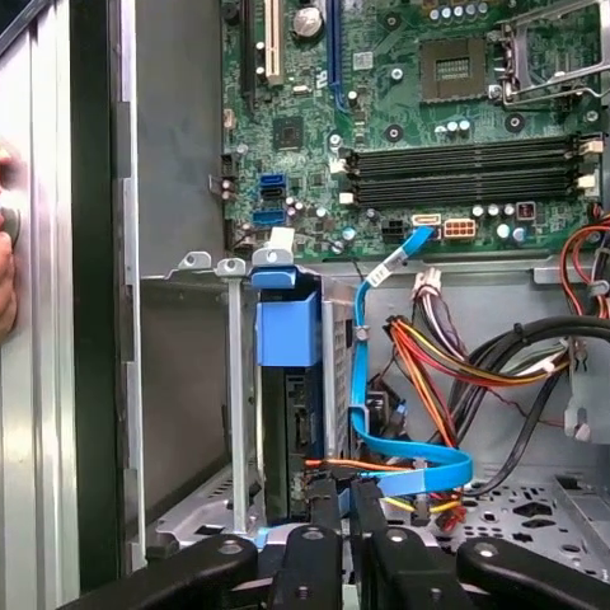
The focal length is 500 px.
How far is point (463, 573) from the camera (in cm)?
10.6
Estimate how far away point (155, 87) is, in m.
0.277
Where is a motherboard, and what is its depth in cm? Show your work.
Location: (381, 120)
Edge pixels: (224, 130), (601, 130)
Size in pixels = 601 - 224 = 377 px
Physical size ~ 24.7 cm
Distance from the camera = focal length * physical size / size in pixels = 500 * 24.7 / 377 = 32.8 cm
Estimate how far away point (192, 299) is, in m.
0.316
